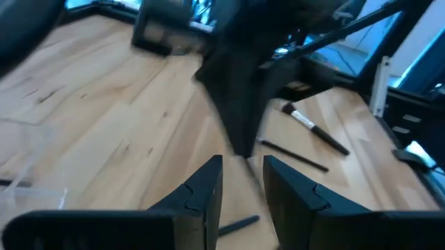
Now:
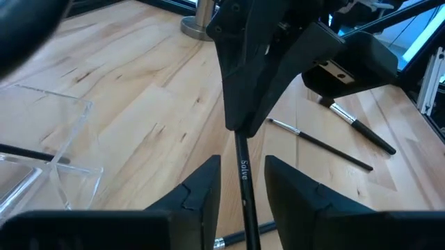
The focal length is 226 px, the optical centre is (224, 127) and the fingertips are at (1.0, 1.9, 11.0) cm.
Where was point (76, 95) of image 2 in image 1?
[38, 118]
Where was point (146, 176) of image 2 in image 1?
[112, 193]
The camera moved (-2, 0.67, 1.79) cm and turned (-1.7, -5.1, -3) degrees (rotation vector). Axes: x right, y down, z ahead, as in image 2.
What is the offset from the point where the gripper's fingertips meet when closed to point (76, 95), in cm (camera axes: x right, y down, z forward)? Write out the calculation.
Match in image 1: (38, 118)
Lens distortion: small
Without the rotation = (38, 118) rotated by (1.7, 5.1, 3) degrees = (70, 103)
Parallax in y = 103 - 95 = 8 px, too small to triangulate
Depth by eye: about 28.0 cm
Right of the camera: about -18.5 cm
Down from the camera: about -4.0 cm
From the fingertips = (right, down, depth) - fingertips = (-18.5, -4.0, 28.0) - (1.0, 1.9, 11.0) = (-19.5, -5.9, 17.0) cm
Between the fingers? no
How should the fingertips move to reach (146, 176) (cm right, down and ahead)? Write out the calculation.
Match in image 1: (112, 193)
Lens distortion: small, but the shift is too small to rely on once the turn is undone
Depth by eye: about 22.1 cm
Right of the camera = (x - centre x) * depth / focal length = (146 - 224) * 22.1 / 226 = -7.6 cm
Down from the camera = (y - centre y) * depth / focal length = (176 - 127) * 22.1 / 226 = 4.8 cm
From the fingertips = (right, down, depth) - fingertips = (-7.6, 4.8, 22.1) - (1.0, 1.9, 11.0) = (-8.6, 2.9, 11.1) cm
Between the fingers? no
